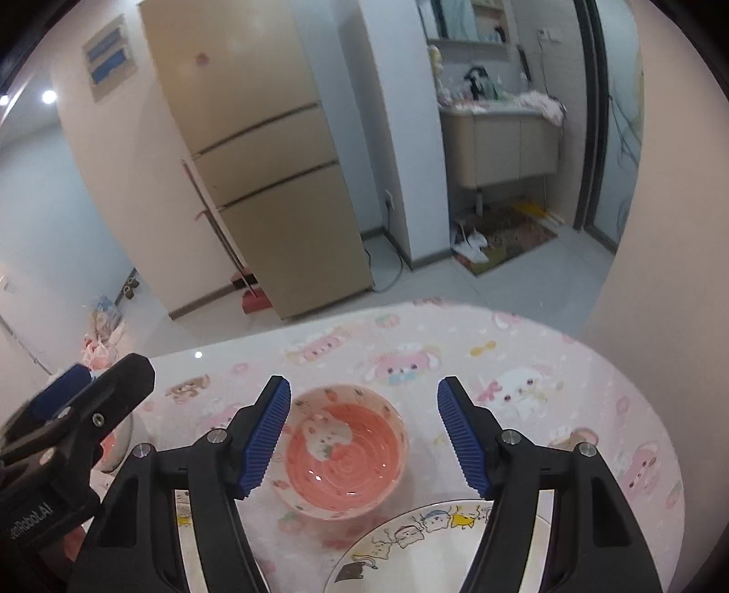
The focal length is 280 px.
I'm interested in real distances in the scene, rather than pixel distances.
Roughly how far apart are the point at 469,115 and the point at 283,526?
1.413 metres

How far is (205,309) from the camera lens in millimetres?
1724

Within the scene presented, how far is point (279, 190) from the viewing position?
0.963m

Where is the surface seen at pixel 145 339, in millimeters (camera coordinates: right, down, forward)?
(-1723, 247, 1697)

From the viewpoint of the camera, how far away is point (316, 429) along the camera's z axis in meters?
0.254

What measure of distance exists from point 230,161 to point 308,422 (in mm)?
970

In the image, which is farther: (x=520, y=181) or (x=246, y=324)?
(x=520, y=181)

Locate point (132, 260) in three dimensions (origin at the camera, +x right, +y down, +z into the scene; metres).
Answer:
(-1.522, -0.311, 1.350)

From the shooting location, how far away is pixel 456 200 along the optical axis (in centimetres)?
173.2

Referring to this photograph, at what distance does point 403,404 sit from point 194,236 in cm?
161.4

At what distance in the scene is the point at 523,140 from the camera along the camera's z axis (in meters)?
1.088

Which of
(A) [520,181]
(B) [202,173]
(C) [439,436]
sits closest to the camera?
(C) [439,436]

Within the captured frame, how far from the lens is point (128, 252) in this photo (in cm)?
130.6

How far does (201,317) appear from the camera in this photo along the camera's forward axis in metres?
1.670

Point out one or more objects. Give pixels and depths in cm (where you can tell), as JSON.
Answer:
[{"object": "pink cartoon tablecloth", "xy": [524, 379], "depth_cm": 26.4}, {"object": "cartoon-rimmed plate", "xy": [433, 548]}, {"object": "pink bowl", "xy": [346, 452], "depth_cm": 24.4}]

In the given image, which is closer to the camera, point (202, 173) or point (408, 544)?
point (408, 544)

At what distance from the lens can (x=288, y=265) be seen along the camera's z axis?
1.203 meters

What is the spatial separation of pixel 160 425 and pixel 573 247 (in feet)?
6.663
